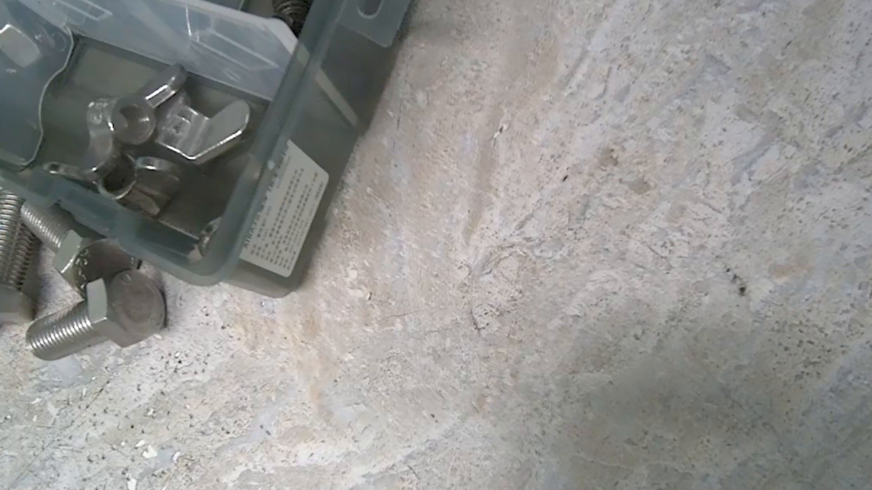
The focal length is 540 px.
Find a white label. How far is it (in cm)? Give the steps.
Position in the image: (285, 204)
Edge pixels: (263, 268), (311, 158)
Span in pixels = sqrt((311 - 263)**2 + (268 - 158)**2) = 120 px
Physical span ~ 3.5 cm
Depth = focal length * physical span / span in pixels = 540 * 3.5 / 120 = 15.8 cm
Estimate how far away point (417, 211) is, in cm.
18.5
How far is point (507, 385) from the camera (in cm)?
16.9
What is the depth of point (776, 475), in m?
0.147
